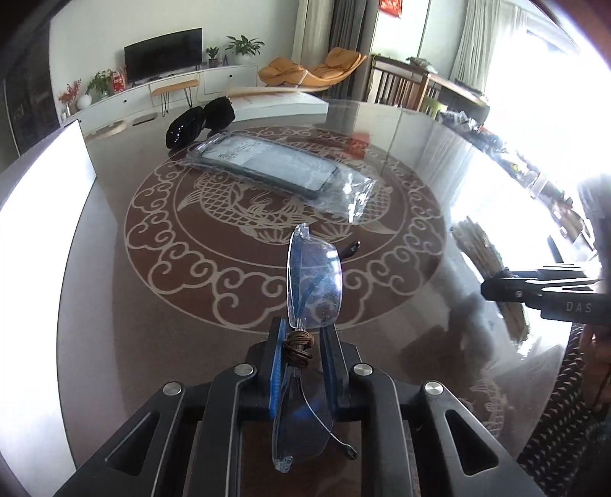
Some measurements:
**Question:** Camera distance of the bagged phone case @ 267,166 (inches)? Tell me briefly.
**Answer:** Somewhere near 9.0 inches.

**Question:** How far apart, point to point, are pixel 349,237 and pixel 355,246 (inches)? Tell me briefly.
**Answer:** My estimate is 0.5 inches.

**Question:** Depth of pixel 297,75 from the viewer (inches)? Tell me briefly.
**Answer:** Depth: 54.9 inches.

**Question:** Please determine how far apart pixel 358,335 and the bagged phone case @ 267,166 are. (in inches) Tell me briefly.
**Answer:** I get 7.3 inches.

**Question:** Tell me if the bench @ 153,306 is nearer to the camera than 10 inches. (Y/N)
**Answer:** Y.

